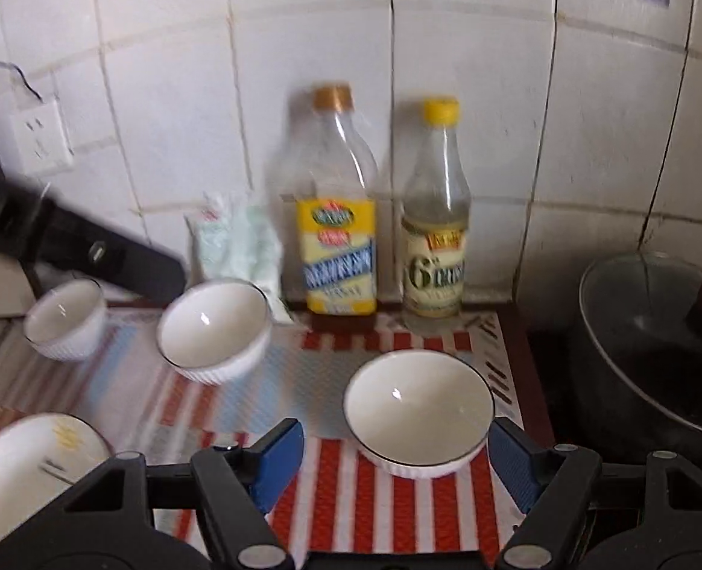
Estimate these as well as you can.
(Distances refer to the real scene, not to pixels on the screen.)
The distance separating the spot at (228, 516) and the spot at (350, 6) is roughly 40.7 cm.
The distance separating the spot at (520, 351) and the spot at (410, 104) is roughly 27.8 cm.
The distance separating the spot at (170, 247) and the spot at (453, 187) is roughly 34.0 cm.
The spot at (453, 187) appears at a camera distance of 39.4 cm.
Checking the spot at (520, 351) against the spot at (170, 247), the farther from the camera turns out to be the spot at (170, 247).
